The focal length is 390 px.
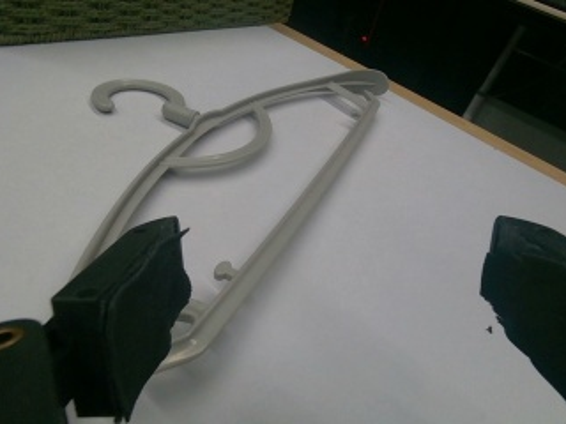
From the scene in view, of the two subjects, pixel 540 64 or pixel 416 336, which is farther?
pixel 540 64

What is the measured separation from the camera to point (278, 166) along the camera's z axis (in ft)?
0.902

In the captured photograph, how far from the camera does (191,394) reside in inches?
5.83

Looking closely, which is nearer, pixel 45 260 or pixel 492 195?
pixel 45 260

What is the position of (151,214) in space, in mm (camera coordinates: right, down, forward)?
(-71, 1, 212)

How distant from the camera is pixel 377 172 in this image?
304mm

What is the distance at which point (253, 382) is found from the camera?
157mm

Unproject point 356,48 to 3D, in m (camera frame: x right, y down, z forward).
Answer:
(0.353, -0.783, 1.821)

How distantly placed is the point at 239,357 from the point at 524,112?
166.1 centimetres

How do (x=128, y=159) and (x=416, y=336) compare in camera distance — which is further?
(x=128, y=159)

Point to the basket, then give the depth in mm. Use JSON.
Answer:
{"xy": [103, 18], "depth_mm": 349}

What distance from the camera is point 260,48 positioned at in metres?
0.442

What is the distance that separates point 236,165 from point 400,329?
0.148 meters

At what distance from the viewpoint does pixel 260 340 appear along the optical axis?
0.172m

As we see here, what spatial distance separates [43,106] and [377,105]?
0.969 ft

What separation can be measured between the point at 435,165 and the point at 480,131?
0.588 ft

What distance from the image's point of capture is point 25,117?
248 mm

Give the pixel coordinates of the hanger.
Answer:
[301, 204]

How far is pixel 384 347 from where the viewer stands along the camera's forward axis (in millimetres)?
184
